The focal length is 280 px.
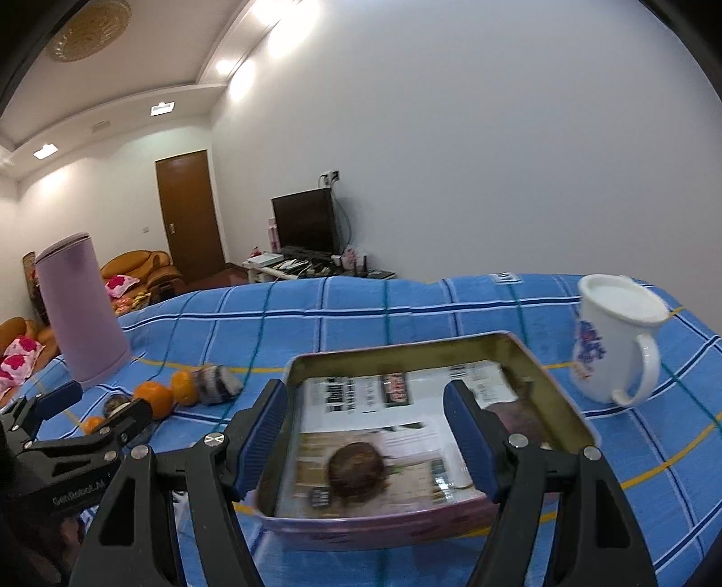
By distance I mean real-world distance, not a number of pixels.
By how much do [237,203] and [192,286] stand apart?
1.465 metres

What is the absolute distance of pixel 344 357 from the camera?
0.236 m

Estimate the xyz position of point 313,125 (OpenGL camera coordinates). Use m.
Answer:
(-0.361, 1.329, -1.644)

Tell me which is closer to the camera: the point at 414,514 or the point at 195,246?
the point at 414,514

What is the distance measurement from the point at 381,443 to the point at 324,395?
70mm

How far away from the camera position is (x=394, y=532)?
0.105 metres

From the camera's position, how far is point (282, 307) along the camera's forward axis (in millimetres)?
340

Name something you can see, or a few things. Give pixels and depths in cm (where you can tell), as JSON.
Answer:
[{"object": "white mug", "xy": [609, 339]}, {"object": "dark round fruit", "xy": [358, 468], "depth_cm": 14.8}, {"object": "purplish fruit", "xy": [519, 418], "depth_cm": 13.9}]

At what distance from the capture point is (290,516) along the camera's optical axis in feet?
0.448

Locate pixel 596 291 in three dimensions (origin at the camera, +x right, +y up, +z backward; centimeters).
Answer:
(21.2, 1.8, -18.6)

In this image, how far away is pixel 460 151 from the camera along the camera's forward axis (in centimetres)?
103.9

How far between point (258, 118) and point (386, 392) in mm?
2955

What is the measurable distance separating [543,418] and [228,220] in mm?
4314

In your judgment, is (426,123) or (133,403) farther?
(426,123)

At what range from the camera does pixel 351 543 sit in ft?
0.364

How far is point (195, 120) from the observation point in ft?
10.009

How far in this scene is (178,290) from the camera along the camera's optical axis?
279.8 cm

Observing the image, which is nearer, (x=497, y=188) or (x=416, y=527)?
(x=416, y=527)
